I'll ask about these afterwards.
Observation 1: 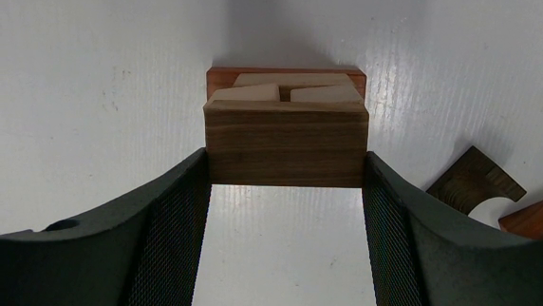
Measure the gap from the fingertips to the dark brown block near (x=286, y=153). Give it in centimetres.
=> approx. 1.2 centimetres
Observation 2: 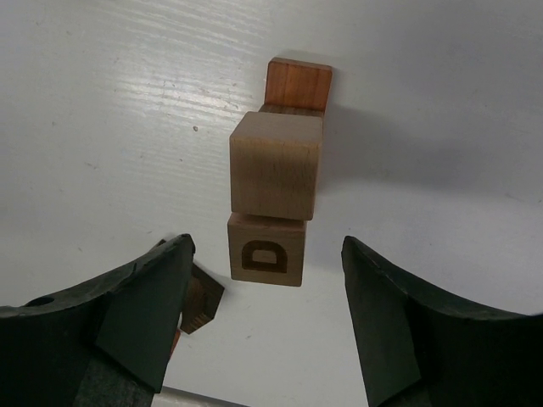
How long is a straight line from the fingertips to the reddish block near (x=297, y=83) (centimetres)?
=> approx. 7.5 centimetres
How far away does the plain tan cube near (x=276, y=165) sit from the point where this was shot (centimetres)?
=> approx. 11.1 centimetres
